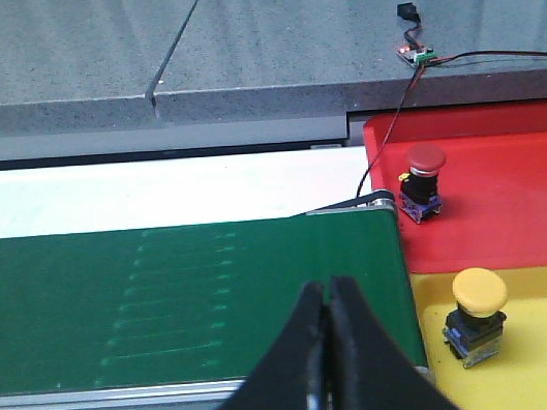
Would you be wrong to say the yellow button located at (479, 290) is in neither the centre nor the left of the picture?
no
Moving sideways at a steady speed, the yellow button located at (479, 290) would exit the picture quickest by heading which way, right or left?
right
